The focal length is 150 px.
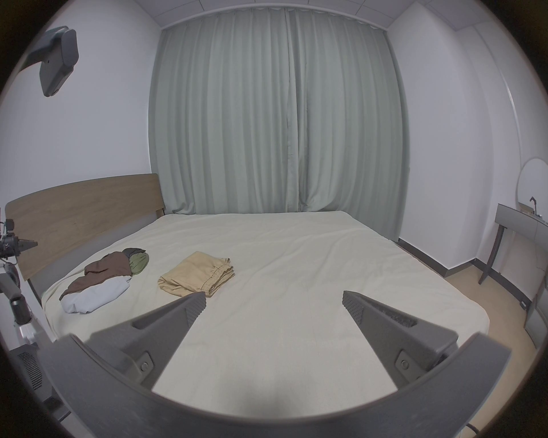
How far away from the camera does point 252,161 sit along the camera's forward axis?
1318 mm

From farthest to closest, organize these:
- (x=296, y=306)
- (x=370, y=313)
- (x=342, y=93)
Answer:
(x=342, y=93) > (x=296, y=306) > (x=370, y=313)

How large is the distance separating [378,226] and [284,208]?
1.09 m

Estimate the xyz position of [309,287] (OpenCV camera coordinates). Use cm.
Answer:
(12.3, 23.1, 47.5)

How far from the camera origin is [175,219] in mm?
1273

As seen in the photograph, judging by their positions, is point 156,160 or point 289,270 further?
point 156,160

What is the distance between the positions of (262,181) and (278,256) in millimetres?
914

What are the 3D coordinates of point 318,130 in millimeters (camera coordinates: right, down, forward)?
(414, -821, 1216)

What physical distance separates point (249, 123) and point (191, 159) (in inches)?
26.29

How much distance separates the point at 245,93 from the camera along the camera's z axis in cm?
112.2

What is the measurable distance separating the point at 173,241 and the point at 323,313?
0.92 meters

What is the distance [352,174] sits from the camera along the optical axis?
1322 millimetres

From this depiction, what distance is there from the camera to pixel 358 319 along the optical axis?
73 millimetres

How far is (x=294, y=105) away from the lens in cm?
112.1

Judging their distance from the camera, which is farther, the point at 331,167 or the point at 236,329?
the point at 331,167

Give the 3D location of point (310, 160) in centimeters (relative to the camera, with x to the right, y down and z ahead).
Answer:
(35.2, -55.5, 132.1)

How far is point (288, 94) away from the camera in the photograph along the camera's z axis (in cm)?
111.1

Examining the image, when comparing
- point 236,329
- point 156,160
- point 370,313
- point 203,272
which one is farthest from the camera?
point 156,160

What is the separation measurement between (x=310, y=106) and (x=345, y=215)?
1083mm

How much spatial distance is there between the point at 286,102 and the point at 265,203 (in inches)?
39.54

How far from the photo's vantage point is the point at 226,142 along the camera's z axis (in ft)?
4.22

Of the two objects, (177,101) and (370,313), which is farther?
(177,101)

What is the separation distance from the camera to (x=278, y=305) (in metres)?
0.41
